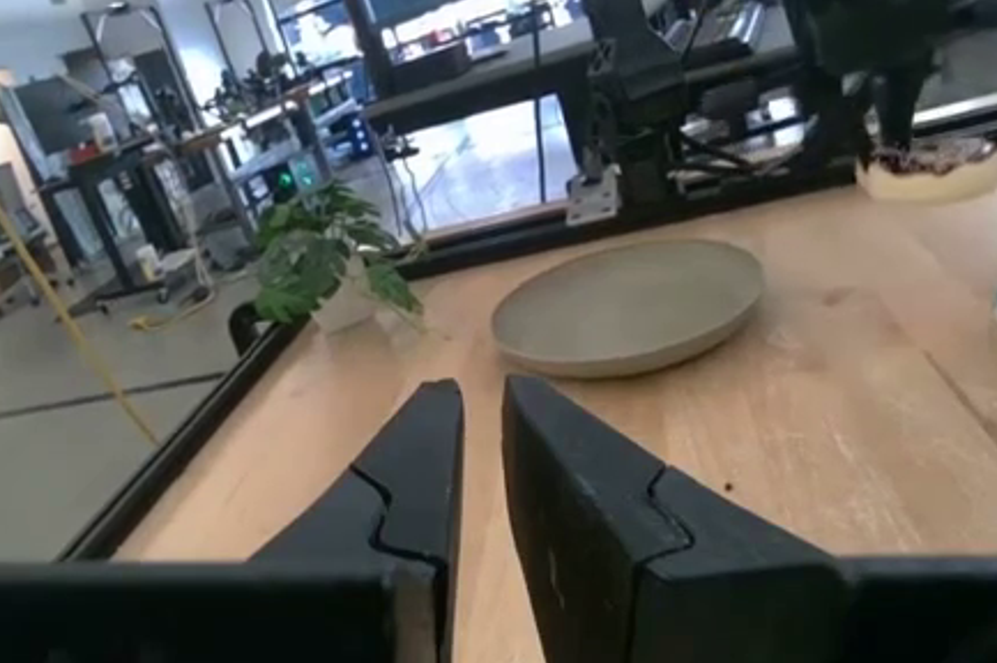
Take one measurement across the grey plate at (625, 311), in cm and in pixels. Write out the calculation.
Physical span ~ 18.8 cm
Edges: (495, 340), (762, 281)
Apparent span = sqrt((762 - 495)**2 + (340 - 281)**2) = 273 px
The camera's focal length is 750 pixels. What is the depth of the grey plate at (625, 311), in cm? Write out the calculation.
Depth = focal length * physical span / apparent span = 750 * 18.8 / 273 = 51.6 cm
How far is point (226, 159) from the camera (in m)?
4.38
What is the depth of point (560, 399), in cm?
9.6
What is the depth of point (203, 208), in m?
4.38
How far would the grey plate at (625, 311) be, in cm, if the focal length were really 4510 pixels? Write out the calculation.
Depth = focal length * physical span / apparent span = 4510 * 18.8 / 273 = 310.6 cm
